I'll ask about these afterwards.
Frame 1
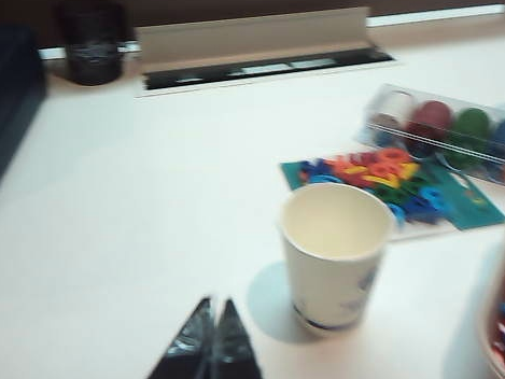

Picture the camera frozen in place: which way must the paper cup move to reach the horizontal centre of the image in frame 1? left
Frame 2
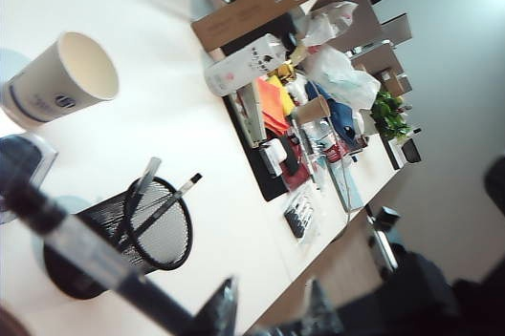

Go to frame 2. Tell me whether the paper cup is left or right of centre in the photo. left
